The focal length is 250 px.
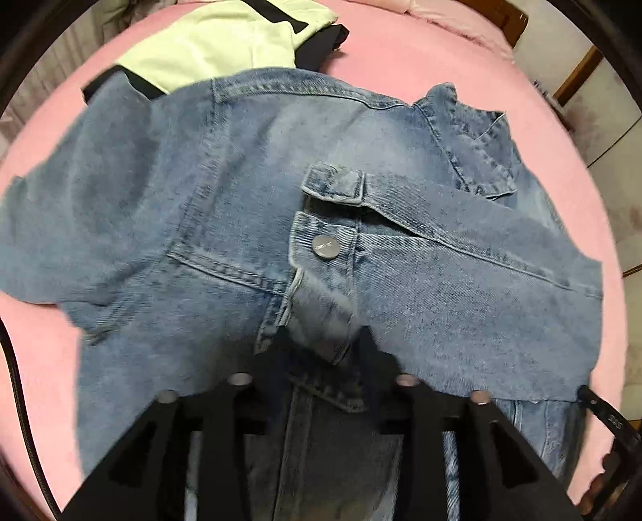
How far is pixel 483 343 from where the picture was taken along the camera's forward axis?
0.413 feet

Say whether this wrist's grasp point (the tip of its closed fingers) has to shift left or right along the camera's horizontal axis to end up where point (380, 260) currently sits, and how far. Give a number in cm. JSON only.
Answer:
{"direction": "right", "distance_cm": 3.6}

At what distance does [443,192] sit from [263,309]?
0.14 m

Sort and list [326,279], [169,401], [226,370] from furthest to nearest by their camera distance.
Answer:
[326,279]
[226,370]
[169,401]

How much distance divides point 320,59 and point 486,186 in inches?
8.27

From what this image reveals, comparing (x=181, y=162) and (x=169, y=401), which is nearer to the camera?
(x=169, y=401)

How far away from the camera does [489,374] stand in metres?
0.12

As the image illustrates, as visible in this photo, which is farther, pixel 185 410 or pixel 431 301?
pixel 431 301

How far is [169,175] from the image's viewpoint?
4.56 inches

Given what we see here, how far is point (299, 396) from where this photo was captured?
0.11 meters

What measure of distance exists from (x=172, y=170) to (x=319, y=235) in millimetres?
95

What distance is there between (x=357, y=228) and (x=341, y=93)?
0.12 m

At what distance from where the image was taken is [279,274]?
12.3 centimetres

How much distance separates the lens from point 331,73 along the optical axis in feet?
0.60

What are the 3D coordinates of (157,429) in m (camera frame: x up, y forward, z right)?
(-0.047, 0.050, -0.048)

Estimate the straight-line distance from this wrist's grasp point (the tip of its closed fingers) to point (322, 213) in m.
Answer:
0.07

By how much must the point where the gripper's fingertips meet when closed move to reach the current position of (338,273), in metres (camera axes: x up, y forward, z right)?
(0.034, 0.003, 0.010)

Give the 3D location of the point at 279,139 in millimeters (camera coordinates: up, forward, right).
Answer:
(87, 145, -26)

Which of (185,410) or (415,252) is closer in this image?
(185,410)

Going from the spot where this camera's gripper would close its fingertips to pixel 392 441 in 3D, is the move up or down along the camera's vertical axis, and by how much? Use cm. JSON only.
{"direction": "down", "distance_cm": 5.8}

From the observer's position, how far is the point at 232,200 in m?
0.13

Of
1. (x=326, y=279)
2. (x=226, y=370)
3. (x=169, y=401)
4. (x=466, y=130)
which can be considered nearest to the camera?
(x=169, y=401)

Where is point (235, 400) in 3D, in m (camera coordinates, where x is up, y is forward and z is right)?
(-0.043, 0.071, -0.028)

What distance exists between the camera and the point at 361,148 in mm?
162

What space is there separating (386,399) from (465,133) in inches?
9.58

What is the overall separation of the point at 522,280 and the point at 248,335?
0.20m

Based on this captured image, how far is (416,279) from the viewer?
0.14 meters
